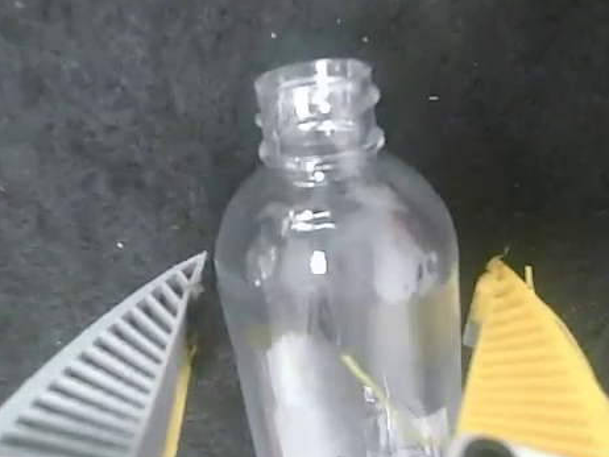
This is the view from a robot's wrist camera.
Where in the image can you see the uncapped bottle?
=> (x=335, y=318)
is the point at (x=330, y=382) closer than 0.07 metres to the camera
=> no
